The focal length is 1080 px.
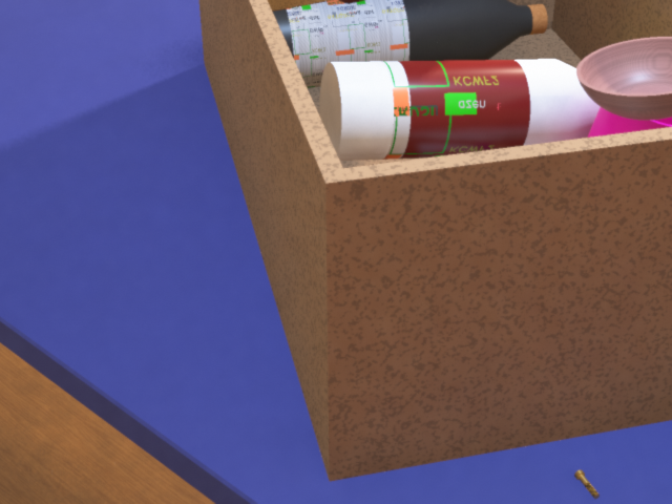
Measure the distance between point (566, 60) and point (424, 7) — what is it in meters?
0.182

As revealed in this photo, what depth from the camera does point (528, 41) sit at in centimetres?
117.9

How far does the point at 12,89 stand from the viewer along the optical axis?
1099mm

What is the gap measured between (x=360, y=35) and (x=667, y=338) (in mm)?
491

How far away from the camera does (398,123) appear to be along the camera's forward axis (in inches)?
31.95

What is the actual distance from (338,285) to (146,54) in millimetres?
658

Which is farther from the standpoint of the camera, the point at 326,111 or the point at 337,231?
the point at 326,111

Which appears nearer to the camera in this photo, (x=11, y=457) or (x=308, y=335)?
(x=308, y=335)

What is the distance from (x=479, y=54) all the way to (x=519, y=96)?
0.260 m

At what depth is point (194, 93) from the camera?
1.090 metres

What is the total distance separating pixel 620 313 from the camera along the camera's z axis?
64.6 centimetres

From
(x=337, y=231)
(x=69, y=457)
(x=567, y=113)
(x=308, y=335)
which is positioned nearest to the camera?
(x=337, y=231)

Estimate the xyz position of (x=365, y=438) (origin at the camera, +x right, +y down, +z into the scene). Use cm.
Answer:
(1.8, 11.4, 65.8)

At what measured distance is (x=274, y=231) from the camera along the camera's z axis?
767 millimetres

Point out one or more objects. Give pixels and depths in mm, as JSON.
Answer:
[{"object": "bottle", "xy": [403, 30], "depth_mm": 1049}, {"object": "bowl", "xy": [652, 76], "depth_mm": 805}]

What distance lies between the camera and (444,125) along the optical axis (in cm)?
82.1

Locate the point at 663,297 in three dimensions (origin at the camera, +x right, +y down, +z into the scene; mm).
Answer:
(196, 27, 646)

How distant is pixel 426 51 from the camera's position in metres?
1.063
